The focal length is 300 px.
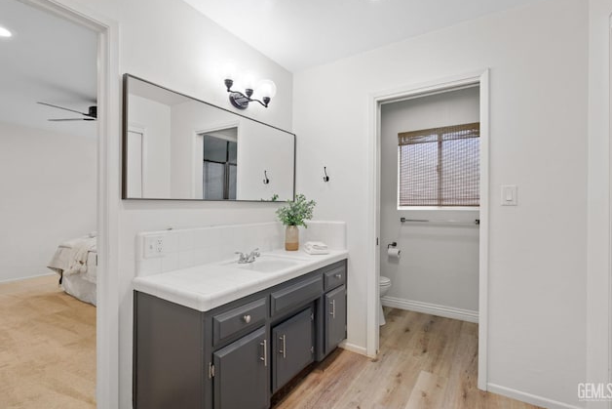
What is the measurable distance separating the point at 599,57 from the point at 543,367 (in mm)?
1749

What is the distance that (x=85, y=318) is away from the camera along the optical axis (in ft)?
10.0

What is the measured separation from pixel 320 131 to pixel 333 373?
6.28 feet

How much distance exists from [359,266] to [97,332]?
1.76 meters

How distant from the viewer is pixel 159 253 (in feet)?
5.40

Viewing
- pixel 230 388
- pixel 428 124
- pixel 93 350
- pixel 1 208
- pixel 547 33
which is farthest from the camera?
pixel 1 208

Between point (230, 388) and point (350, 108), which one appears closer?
point (230, 388)

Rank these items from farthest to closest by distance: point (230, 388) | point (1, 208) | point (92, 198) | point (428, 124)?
point (92, 198) > point (1, 208) > point (428, 124) > point (230, 388)

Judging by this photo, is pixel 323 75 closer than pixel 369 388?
No

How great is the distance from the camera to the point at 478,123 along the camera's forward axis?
293cm

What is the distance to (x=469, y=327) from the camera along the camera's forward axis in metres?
2.91

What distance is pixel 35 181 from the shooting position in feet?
15.7

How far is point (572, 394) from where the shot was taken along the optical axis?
5.63 feet

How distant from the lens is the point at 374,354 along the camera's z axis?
2.35 metres

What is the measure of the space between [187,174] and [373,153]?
4.52 ft

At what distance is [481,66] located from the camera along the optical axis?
1.97 meters

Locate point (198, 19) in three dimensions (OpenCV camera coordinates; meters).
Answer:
(-0.69, -1.19, 1.91)

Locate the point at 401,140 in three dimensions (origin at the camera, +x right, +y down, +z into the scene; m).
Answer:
(1.08, -0.72, 3.36)

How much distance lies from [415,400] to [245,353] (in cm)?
115

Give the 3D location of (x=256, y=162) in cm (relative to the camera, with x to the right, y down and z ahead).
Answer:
(-39, -33, 238)

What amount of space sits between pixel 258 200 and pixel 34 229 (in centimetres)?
471

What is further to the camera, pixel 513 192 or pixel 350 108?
pixel 350 108

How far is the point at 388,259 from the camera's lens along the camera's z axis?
3.49 meters
